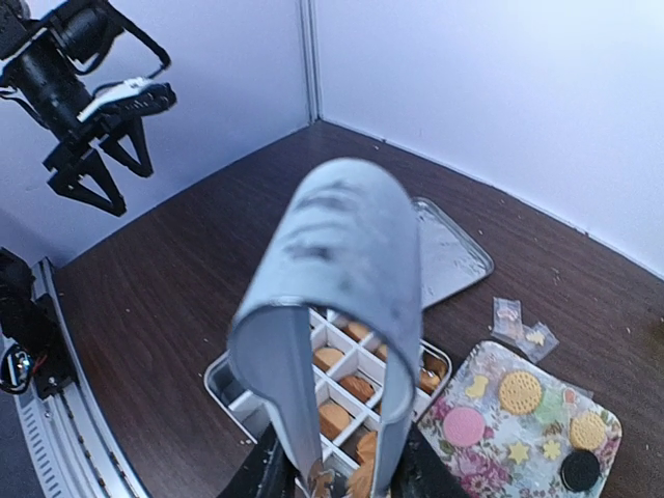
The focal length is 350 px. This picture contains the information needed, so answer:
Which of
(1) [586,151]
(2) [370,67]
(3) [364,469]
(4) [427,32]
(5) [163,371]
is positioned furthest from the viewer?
(2) [370,67]

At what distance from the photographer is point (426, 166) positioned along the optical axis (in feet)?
2.21

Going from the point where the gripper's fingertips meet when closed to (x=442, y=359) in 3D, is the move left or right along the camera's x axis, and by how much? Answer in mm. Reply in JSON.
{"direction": "right", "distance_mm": 104}

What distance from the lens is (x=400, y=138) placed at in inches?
29.13

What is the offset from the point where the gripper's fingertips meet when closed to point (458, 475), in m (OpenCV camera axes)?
(0.115, 0.166, 0.184)

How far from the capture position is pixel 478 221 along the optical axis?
0.55m

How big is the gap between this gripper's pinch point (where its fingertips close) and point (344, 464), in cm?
21.2

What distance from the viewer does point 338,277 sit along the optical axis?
0.05 meters

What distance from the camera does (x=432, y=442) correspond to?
0.30 metres

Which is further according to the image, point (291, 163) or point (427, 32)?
point (291, 163)

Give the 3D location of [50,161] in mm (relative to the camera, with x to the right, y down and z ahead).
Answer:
(-277, -82, 255)

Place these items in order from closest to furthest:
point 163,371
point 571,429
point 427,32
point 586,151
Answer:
point 571,429 → point 163,371 → point 586,151 → point 427,32

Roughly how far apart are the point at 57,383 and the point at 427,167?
0.72m

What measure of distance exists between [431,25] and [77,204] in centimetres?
73.7

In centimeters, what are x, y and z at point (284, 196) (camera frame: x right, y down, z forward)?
(-9.2, -8.8, 61.3)

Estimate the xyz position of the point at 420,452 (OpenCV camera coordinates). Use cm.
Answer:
(1.9, 4.7, 6.9)

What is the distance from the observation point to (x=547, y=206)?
1.864 ft

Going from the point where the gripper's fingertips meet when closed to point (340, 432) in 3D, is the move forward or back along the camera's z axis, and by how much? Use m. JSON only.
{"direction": "forward", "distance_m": 0.208}

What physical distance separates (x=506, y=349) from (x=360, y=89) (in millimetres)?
623

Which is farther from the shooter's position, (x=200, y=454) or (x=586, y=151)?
(x=586, y=151)

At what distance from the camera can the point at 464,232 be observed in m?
0.51

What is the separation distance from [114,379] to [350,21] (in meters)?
0.78

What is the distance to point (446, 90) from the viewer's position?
60.2 centimetres

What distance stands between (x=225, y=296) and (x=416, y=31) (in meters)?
0.57

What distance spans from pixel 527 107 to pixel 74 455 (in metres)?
0.82

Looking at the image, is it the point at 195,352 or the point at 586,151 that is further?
the point at 586,151

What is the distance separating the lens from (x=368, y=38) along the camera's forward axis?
64.8 centimetres
